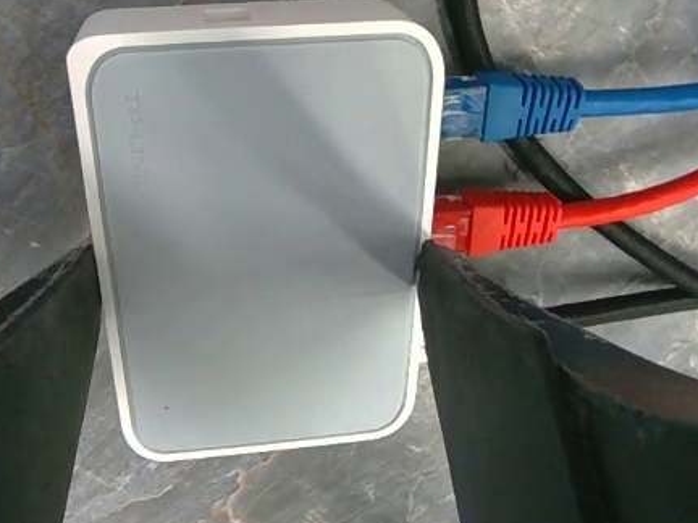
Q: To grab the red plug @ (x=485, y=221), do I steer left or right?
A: right
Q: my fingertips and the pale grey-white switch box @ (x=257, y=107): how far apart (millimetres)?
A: 37 mm
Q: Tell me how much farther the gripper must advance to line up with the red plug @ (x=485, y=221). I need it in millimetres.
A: 9 mm
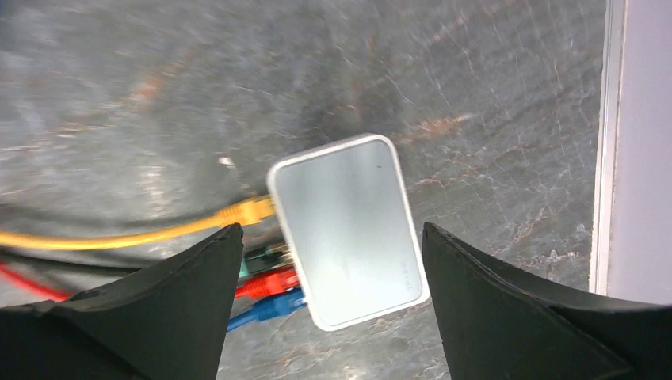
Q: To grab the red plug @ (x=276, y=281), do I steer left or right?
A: left
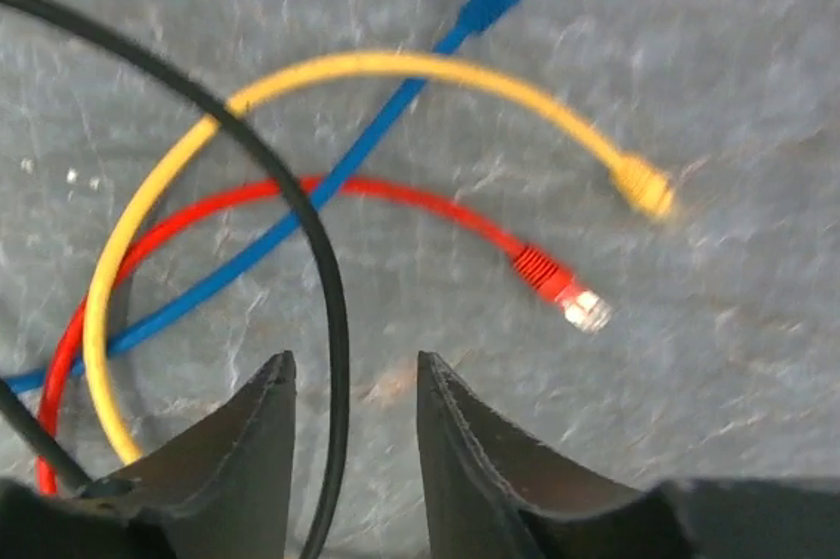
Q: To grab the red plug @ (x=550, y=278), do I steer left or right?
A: right
